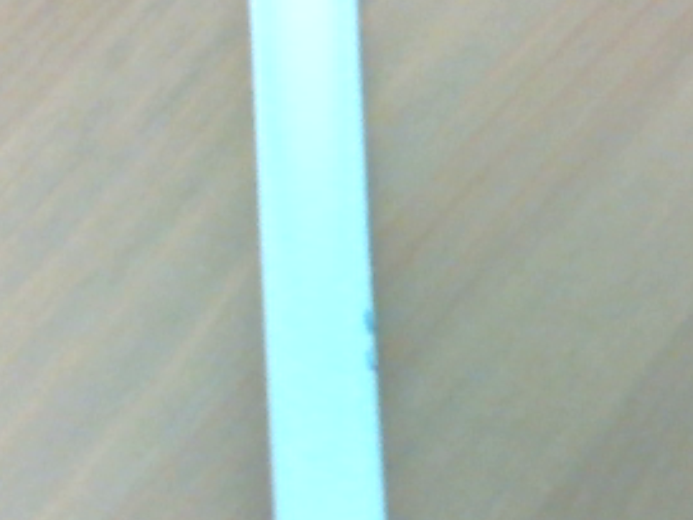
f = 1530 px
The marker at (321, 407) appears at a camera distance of 208mm.
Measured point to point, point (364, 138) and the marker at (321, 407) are 44mm apart.
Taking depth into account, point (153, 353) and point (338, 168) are 37mm apart.
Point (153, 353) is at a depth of 219mm.
